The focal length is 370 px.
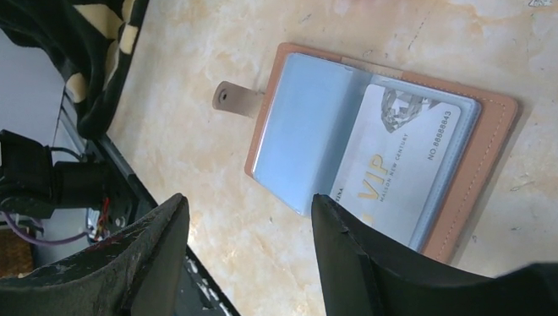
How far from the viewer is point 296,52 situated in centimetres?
24.8

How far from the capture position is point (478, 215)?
0.177 metres

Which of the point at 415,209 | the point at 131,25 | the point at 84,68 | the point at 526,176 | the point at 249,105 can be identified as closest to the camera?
the point at 526,176

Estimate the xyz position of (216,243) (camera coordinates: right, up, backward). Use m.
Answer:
(-0.055, -0.076, -0.322)

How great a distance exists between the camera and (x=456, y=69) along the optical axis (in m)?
0.186

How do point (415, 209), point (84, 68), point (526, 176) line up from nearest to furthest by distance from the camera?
1. point (526, 176)
2. point (415, 209)
3. point (84, 68)

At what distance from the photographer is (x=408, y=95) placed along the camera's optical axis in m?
0.193

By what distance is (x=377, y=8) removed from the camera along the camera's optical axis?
21.9 centimetres

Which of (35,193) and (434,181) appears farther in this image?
(35,193)

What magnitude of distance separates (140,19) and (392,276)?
47.3cm

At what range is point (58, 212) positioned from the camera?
2.154 ft

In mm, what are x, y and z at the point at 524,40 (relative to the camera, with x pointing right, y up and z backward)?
(110, 53, -166)

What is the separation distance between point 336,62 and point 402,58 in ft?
0.123

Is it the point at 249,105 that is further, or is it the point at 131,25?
the point at 131,25

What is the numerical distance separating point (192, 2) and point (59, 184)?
27.4 centimetres

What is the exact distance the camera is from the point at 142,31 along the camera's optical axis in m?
0.453

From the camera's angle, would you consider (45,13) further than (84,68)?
No

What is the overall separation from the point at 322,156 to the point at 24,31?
1.543 ft

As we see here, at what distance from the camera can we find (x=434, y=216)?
0.611 feet

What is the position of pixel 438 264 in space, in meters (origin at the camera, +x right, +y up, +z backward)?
(0.034, -0.023, -0.080)

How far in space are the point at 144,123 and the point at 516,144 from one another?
1.260 feet

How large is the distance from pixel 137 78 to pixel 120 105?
2.39 inches

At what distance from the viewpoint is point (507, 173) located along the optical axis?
0.556 ft
